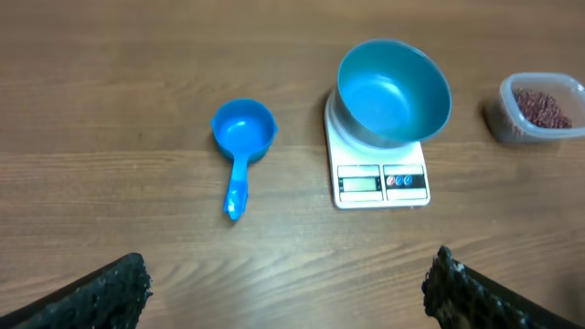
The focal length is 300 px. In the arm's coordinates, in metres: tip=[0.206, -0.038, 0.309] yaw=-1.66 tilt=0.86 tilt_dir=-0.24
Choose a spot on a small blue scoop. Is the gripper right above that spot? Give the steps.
Small blue scoop: at (244, 127)
Where the gripper would land: (249, 281)
Error right in the image ≈ -0.023 m
Error up in the image ≈ 0.219 m
Image right, in the arm's axes = (cos(yaw), sin(yaw)) = (cos(-1.66), sin(-1.66)) = (-0.089, -0.996)
Image up, in the arm's axes = (-sin(yaw), cos(yaw)) = (0.996, -0.089)
Move = error right × image right + error up × image up = -0.023 × (-0.089, -0.996) + 0.219 × (0.996, -0.089) = (0.220, 0.003) m
Target = tip + move = (0.206, -0.038) + (0.220, 0.003) = (0.426, -0.035) m
Length of the move = √(0.220² + 0.003²) = 0.220 m
Lined up (within 0.02 m)? 0.220 ≥ 0.02, so no
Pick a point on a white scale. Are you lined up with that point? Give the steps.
White scale: at (378, 175)
Where the gripper would land: (249, 281)
Error right in the image ≈ 0.184 m
Error up in the image ≈ 0.153 m
Image right, in the arm's axes = (cos(yaw), sin(yaw)) = (cos(-1.66), sin(-1.66)) = (-0.089, -0.996)
Image up, in the arm's axes = (-sin(yaw), cos(yaw)) = (0.996, -0.089)
Move = error right × image right + error up × image up = 0.184 × (-0.089, -0.996) + 0.153 × (0.996, -0.089) = (0.136, -0.197) m
Target = tip + move = (0.206, -0.038) + (0.136, -0.197) = (0.342, -0.235) m
Length of the move = √(0.136² + (-0.197)²) = 0.239 m
Lined up (within 0.02 m)? 0.239 ≥ 0.02, so no
